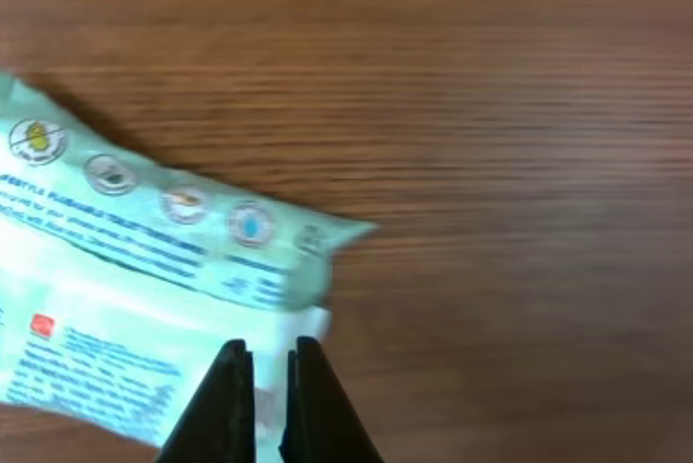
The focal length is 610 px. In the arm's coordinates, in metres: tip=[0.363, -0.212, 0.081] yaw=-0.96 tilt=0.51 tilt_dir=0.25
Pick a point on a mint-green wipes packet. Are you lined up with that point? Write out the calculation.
Mint-green wipes packet: at (90, 270)
Going straight down, the gripper lands at: (226, 296)
Offset right in the picture: about -0.034 m
Offset up in the picture: about 0.008 m
Picture right, in the arm's axes = (cos(yaw), sin(yaw)) = (cos(-0.96), sin(-0.96)) = (0.574, -0.819)
Picture up, in the arm's axes = (-sin(yaw), cos(yaw)) = (0.819, 0.574)
Move = offset right * picture right + offset up * picture up = -0.034 * (0.574, -0.819) + 0.008 * (0.819, 0.574) = (-0.013, 0.032) m
New position = tip + move = (0.363, -0.212) + (-0.013, 0.032) = (0.350, -0.180) m
Distance to move = sqrt((-0.013)^2 + 0.032^2) = 0.035 m
Lined up (within 0.02 m)? 0.035 >= 0.02, so no
